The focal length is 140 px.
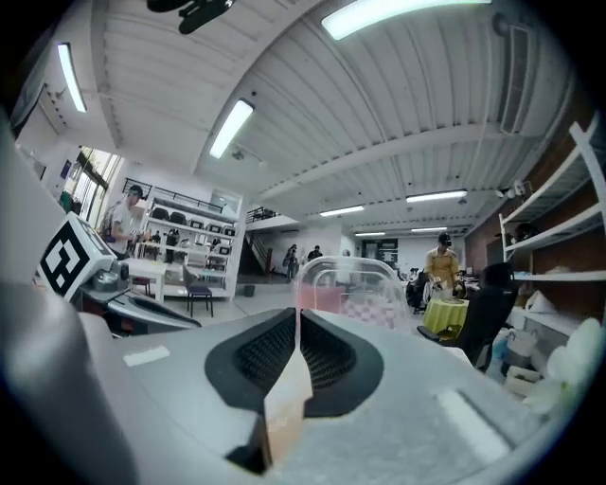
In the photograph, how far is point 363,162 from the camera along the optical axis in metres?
2.007

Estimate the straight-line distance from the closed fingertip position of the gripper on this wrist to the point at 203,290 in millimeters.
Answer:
2514

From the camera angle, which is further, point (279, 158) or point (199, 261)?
point (199, 261)

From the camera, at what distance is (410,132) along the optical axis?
138.7 centimetres

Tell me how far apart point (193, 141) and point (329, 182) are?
287.8 centimetres

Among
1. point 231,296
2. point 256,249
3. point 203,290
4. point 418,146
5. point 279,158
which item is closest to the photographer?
point 418,146

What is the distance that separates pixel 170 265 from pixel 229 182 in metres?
2.402

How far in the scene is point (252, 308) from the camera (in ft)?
8.970

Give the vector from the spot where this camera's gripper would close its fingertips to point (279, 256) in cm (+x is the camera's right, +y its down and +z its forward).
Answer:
(-73.1, 60.0, 516.4)

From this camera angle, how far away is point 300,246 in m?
5.051

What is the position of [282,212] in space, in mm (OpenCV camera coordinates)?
(-542, -839, 4512)

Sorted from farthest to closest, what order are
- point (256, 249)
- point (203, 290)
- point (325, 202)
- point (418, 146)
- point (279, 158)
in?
point (256, 249) → point (325, 202) → point (279, 158) → point (203, 290) → point (418, 146)

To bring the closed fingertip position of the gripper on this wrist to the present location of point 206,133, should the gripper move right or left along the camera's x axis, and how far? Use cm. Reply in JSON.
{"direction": "left", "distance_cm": 132.1}

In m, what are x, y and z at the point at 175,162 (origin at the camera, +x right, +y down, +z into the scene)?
(-2.800, -1.727, 2.390)

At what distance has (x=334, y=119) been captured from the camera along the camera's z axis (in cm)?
153.7

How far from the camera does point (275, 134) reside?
1.913 m

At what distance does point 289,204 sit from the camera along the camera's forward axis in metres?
4.497

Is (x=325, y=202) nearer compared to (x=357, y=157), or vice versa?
(x=357, y=157)

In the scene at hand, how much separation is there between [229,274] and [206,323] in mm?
1510

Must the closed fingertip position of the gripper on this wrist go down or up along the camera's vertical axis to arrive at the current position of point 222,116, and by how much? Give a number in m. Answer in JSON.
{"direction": "up", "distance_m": 1.770}

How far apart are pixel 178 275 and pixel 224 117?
131.36 inches

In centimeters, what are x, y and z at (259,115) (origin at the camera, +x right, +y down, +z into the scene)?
(-53.9, -168.6, 154.9)

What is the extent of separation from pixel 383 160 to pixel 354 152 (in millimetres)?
578

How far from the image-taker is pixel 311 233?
5005mm

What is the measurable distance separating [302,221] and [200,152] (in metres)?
3.515

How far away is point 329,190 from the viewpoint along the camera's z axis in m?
3.424

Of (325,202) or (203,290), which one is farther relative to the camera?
(325,202)
